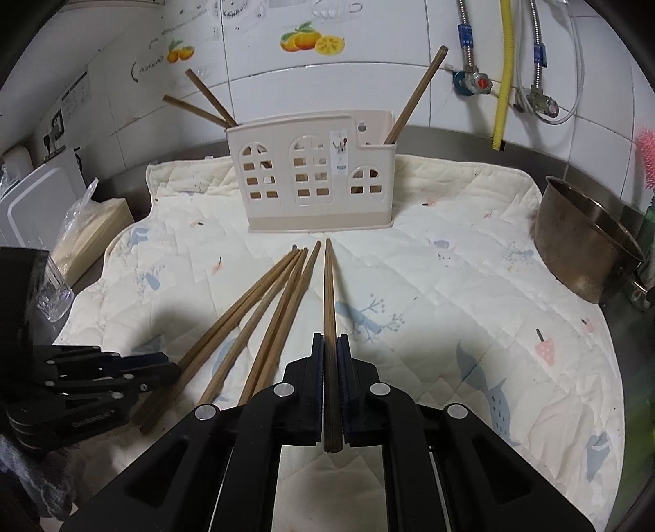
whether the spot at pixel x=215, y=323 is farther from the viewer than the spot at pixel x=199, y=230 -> No
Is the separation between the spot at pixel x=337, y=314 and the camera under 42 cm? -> Yes
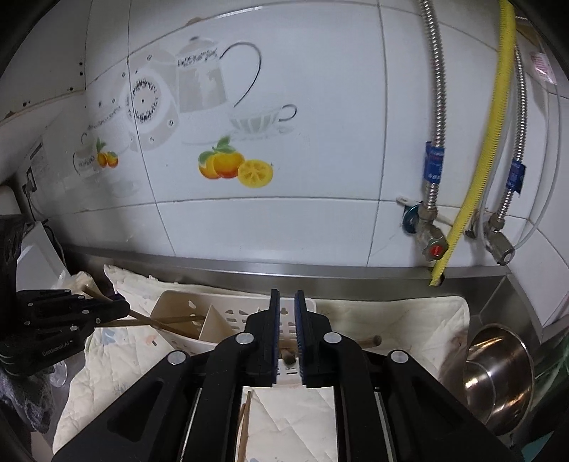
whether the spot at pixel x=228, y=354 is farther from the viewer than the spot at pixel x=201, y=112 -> No
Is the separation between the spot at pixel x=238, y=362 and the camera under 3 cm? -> No
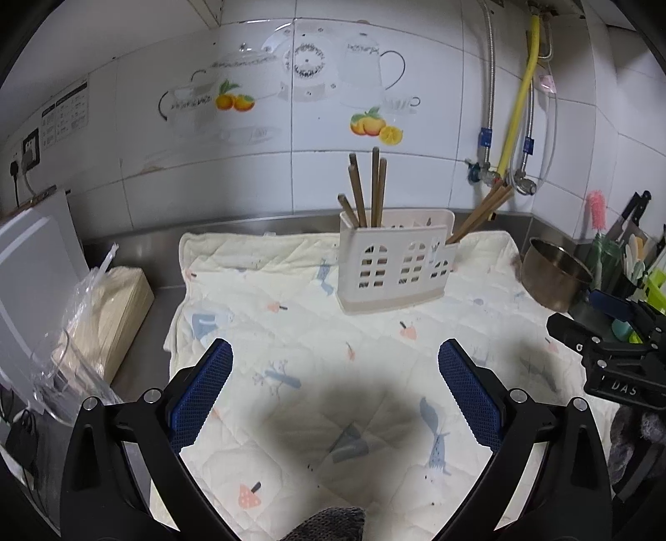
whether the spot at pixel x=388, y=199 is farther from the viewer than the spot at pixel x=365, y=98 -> Yes
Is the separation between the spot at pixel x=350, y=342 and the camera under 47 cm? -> Yes
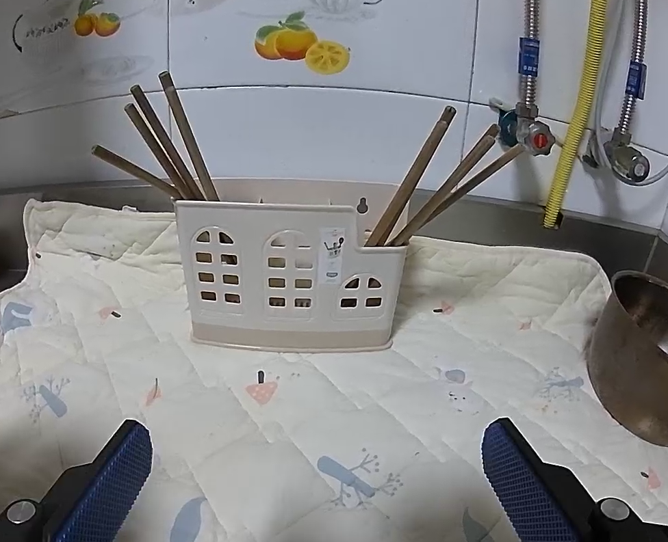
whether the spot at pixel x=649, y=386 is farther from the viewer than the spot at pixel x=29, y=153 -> No
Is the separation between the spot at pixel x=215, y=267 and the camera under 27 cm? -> No
